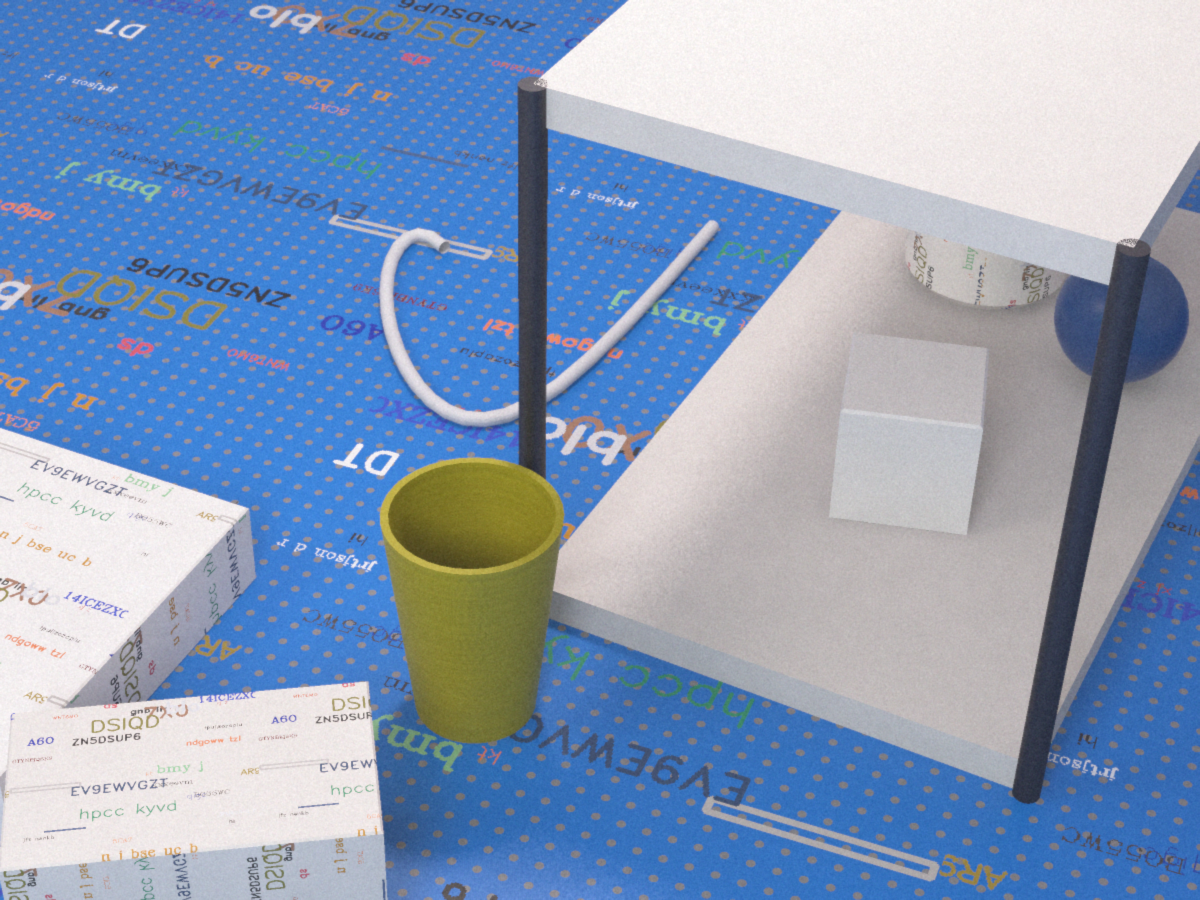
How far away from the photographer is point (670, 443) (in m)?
0.972

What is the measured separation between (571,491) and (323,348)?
0.515 feet

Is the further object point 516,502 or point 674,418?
point 674,418

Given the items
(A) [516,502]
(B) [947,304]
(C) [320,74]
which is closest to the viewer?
(A) [516,502]

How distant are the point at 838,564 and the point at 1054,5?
0.240 m

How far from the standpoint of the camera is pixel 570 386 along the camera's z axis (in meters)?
1.030

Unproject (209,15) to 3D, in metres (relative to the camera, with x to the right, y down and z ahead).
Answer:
(-0.230, -0.256, 1.315)

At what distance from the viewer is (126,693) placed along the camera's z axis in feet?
2.774

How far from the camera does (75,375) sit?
102.9cm

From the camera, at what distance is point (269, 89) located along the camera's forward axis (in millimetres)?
1246

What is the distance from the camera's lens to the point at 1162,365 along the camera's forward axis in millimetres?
991

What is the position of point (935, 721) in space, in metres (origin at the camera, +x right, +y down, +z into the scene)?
(0.126, 0.102, 0.840)

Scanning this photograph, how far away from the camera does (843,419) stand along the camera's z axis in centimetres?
90.1

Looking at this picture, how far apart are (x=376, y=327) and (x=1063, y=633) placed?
41.2cm

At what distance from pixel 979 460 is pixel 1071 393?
0.070 metres

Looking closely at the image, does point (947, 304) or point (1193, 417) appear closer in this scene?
point (1193, 417)

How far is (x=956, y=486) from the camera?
91.1 centimetres
